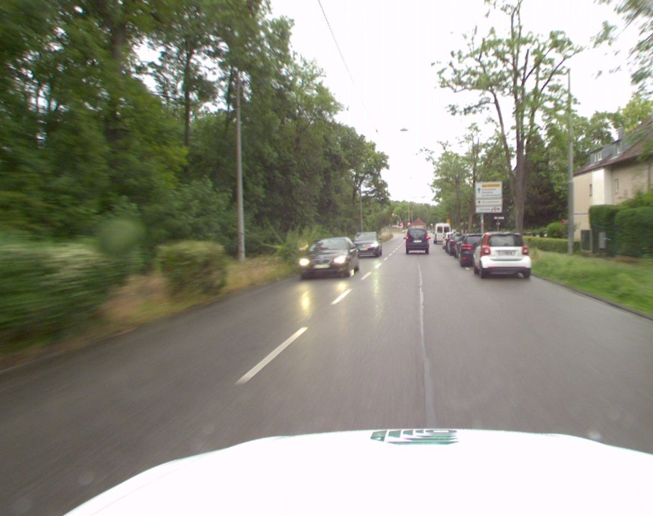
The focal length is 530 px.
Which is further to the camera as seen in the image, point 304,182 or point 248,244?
point 304,182

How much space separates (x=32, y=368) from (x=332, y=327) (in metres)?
4.12

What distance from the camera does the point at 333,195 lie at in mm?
66566

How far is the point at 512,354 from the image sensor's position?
244 inches

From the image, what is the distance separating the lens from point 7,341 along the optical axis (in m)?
7.60

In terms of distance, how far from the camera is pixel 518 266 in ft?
54.3

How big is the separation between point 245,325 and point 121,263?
7.56ft

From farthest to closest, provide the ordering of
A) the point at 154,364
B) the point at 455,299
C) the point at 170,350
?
1. the point at 455,299
2. the point at 170,350
3. the point at 154,364

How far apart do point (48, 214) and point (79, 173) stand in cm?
238

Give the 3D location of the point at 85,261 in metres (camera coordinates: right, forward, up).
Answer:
(-3.52, 8.58, -0.03)

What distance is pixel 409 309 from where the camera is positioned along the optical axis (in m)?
10.4

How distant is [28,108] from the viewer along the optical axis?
2123 cm

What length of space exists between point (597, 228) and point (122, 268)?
21.6 m

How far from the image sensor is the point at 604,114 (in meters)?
52.4

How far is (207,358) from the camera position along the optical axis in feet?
22.9

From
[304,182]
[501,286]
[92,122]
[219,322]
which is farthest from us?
[304,182]

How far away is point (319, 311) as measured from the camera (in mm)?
10519

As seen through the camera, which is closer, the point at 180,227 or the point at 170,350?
the point at 170,350

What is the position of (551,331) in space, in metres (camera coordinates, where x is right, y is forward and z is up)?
(3.39, 7.59, -1.10)

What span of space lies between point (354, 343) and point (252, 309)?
4.64 metres

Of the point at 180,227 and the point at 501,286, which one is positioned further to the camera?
the point at 180,227

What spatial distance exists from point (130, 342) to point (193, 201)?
17.7m

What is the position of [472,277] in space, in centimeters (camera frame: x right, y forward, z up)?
(475, 1647, -64)
